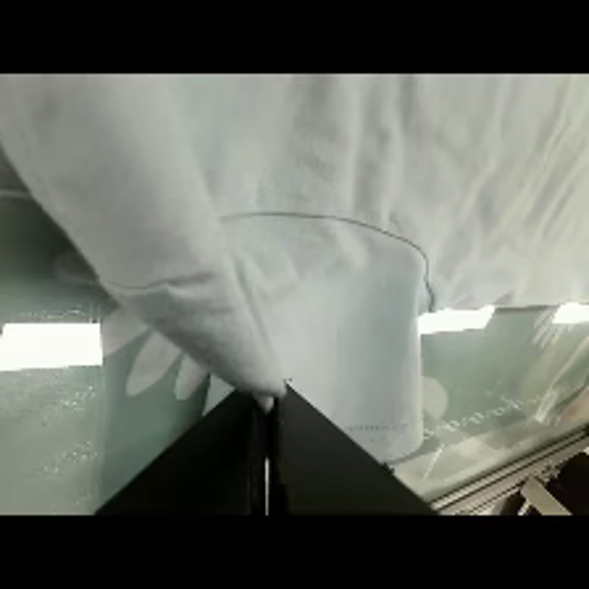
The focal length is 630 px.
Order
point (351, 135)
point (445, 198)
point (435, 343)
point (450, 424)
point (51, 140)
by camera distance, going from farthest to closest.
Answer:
point (450, 424)
point (435, 343)
point (445, 198)
point (351, 135)
point (51, 140)

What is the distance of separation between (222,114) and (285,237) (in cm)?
5.2

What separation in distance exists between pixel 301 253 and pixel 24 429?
0.333ft

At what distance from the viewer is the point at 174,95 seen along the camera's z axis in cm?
15.5

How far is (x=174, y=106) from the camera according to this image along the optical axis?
15.7cm

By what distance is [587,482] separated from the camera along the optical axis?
59.3 cm

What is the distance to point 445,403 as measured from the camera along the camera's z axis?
369 mm

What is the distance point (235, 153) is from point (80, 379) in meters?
0.077

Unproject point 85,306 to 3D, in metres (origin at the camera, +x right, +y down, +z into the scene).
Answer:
(-0.049, 0.000, 0.165)

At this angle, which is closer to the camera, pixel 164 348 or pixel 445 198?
pixel 164 348

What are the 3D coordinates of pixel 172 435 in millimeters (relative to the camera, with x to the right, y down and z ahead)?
(-35, 44, 215)

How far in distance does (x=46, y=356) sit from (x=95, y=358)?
0.015 meters

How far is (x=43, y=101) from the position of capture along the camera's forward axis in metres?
0.131

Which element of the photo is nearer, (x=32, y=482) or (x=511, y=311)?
(x=32, y=482)

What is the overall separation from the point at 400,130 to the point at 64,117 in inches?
4.80

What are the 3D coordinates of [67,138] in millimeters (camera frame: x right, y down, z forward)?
(-45, -36, 137)

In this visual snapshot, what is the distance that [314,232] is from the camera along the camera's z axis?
0.699 ft

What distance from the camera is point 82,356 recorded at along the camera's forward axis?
0.173 metres

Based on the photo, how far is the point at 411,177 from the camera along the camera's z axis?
233 mm

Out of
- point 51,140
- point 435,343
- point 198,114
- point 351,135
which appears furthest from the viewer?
point 435,343

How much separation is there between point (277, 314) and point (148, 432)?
5.8 cm

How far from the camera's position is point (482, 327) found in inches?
13.68

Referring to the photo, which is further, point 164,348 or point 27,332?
point 164,348
